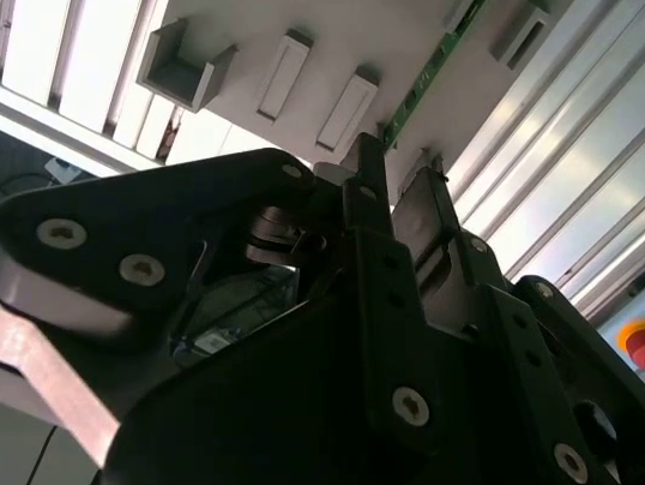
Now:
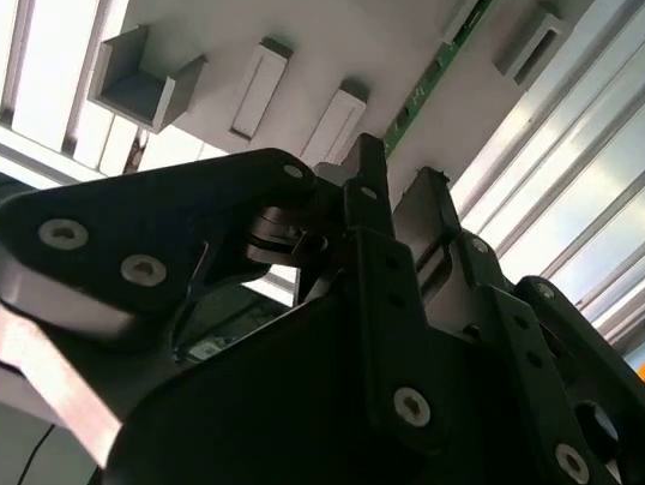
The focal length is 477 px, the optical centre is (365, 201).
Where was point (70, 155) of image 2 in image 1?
[109, 136]
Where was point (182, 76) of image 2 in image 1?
[218, 62]
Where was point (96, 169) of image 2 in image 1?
[133, 149]
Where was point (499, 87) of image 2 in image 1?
[494, 71]
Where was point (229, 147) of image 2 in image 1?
[255, 127]
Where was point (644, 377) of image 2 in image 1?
[627, 337]
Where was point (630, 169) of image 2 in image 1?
[611, 147]
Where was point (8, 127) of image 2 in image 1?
[56, 111]
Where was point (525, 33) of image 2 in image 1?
[517, 24]
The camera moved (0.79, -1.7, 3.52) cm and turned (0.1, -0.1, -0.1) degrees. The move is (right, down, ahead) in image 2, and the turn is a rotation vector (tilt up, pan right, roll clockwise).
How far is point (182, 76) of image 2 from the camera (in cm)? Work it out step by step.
Same point in image 1: (218, 62)
Lens distortion: small
With the camera's turn undone = (218, 62) rotated by (-0.1, 0.1, 0.1) degrees = (219, 63)
Parallax in x = 219 - 182 = 37 px
Pixels from centre = 219 - 365 = -146 px
Depth = (focal length * move right - pixels from centre * move ahead) / parallax = (477 * 0.79 - (-146) * 3.52) / 37 = (376.83 - (-513.92)) / 37 = 890.75 / 37 = 24.1 cm
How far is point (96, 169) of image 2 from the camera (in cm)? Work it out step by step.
Same point in image 1: (133, 149)
Lens distortion: small
With the camera's turn undone = (133, 149) rotated by (-0.1, 0.1, 0.1) degrees = (134, 149)
Parallax in x = 134 - 96 = 38 px
Pixels from centre = 134 - 365 = -231 px
Depth = (focal length * move right - pixels from centre * move ahead) / parallax = (477 * 0.79 - (-231) * 3.52) / 38 = (376.83 - (-813.12)) / 38 = 1189.95 / 38 = 31.3 cm
